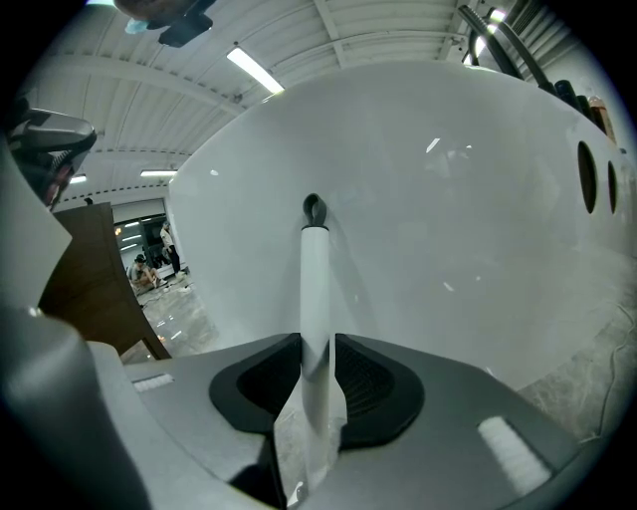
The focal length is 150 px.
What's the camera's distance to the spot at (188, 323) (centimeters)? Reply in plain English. The spot at (188, 323) sits 78.8 cm from the camera.
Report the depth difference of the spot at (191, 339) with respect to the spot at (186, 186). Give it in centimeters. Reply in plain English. Along the depth axis, the spot at (191, 339) lies beyond the spot at (186, 186) by 45.3 cm.
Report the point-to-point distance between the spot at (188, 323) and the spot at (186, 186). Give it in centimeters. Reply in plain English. The spot at (186, 186) lies at a distance from the spot at (188, 323) of about 108.4 cm.
